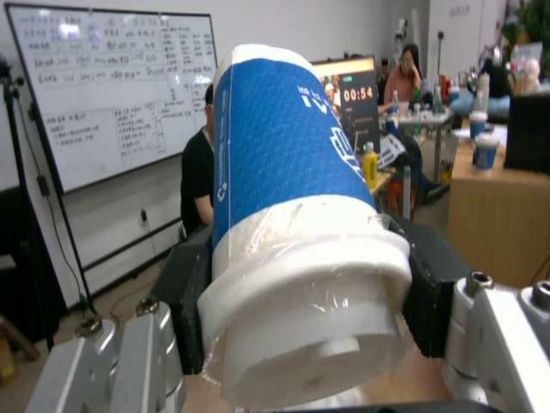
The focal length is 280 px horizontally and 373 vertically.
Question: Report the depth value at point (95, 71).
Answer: 197.0 centimeters.

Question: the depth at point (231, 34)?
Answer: 279.1 centimeters.

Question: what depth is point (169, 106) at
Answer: 238.9 centimeters.

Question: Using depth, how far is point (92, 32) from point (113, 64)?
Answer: 18.9 centimeters.

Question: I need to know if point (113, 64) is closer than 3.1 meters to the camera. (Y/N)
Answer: Y.

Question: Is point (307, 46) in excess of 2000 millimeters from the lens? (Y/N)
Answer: Y.

